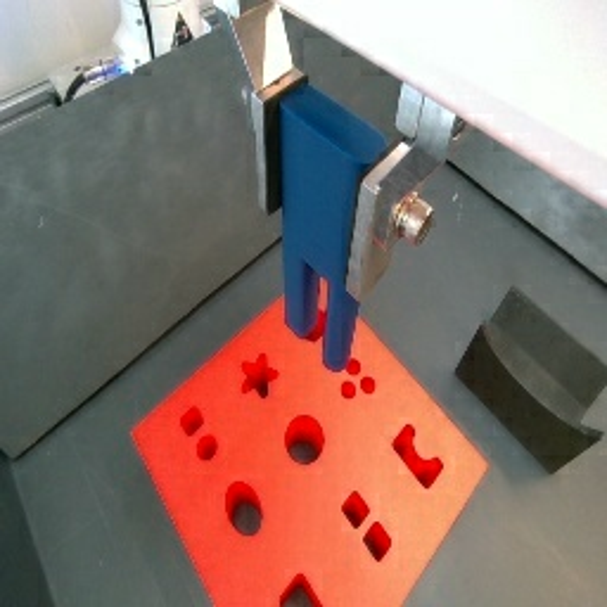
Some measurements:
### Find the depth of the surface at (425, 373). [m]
0.42 meters.

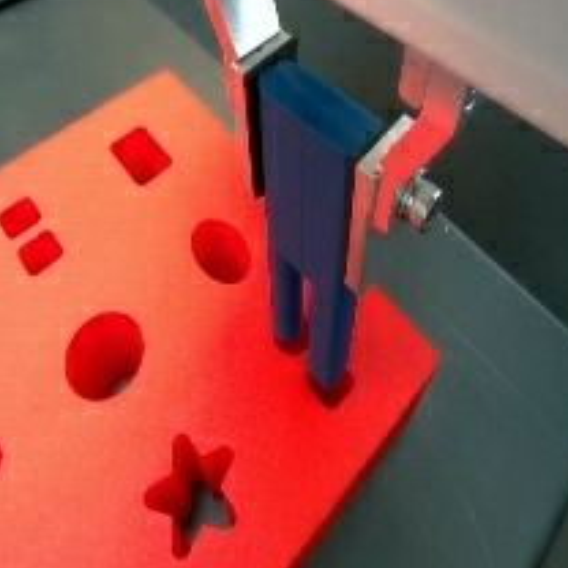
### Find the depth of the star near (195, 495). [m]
0.21 meters.

